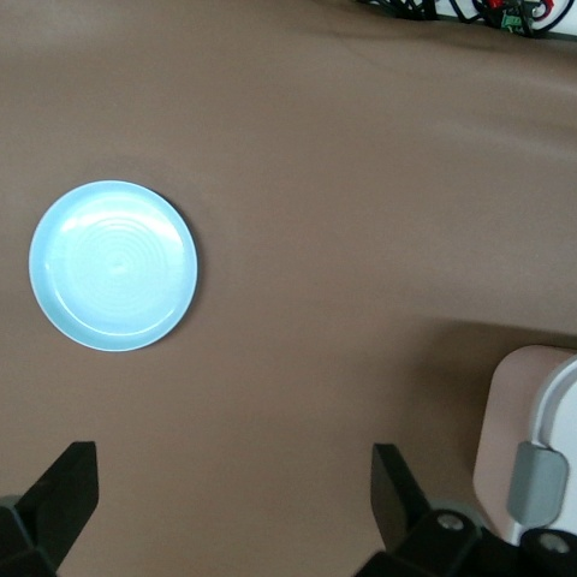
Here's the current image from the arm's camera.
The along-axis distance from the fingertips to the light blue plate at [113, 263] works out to 14.0 inches.
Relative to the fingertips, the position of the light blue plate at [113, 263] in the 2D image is higher.
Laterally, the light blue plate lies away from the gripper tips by 6.1 inches to the left.
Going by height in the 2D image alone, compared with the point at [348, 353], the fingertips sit lower.
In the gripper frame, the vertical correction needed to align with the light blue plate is 2.5 inches up.
